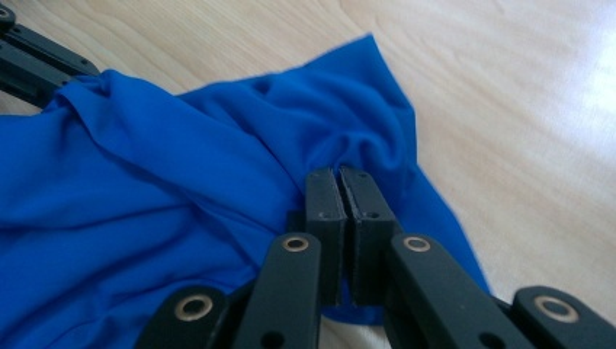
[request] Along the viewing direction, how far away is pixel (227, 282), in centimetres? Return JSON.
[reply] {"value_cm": 10.1}
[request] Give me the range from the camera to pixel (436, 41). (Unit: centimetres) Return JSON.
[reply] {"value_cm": 17.9}
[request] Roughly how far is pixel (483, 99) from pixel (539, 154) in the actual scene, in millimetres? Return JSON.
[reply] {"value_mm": 37}
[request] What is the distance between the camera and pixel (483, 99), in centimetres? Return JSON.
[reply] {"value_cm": 15.4}
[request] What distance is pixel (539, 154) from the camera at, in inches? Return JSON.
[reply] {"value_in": 5.4}
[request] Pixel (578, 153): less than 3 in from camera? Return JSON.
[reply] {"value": false}
